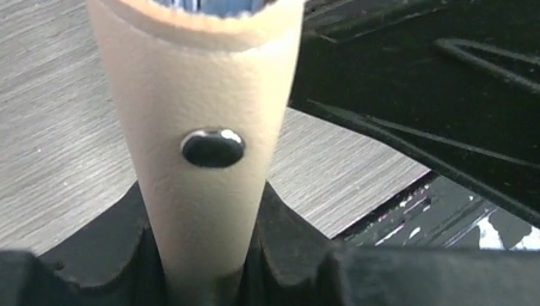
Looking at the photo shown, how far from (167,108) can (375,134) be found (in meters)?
0.056

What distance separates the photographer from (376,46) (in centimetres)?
8.9

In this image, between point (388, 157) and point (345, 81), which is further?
point (388, 157)

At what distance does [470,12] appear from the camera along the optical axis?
0.079 m

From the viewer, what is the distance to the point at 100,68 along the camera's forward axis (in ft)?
1.192

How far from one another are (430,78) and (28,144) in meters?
0.321

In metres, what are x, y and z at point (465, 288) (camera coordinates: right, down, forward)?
(0.012, 0.008, 0.035)

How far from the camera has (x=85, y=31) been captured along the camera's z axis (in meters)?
0.356

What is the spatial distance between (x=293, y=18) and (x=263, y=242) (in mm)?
44

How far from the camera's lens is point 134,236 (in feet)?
0.288

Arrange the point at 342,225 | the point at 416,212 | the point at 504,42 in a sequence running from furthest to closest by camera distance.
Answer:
the point at 416,212, the point at 342,225, the point at 504,42

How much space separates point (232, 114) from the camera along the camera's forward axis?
2.38 inches

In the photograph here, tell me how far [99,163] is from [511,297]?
36.0cm

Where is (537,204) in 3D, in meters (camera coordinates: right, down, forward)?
(0.047, 0.009, 0.098)

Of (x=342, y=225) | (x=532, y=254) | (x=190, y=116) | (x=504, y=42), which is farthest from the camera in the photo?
(x=342, y=225)

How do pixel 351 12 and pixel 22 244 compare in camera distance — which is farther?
pixel 22 244

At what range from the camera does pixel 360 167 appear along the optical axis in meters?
0.465

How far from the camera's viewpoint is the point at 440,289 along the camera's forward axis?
0.035 metres

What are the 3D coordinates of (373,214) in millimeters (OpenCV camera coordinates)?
(89, 53, 473)

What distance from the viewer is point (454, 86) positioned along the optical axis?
90 mm

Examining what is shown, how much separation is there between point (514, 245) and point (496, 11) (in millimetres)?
517

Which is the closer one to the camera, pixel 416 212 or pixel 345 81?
pixel 345 81
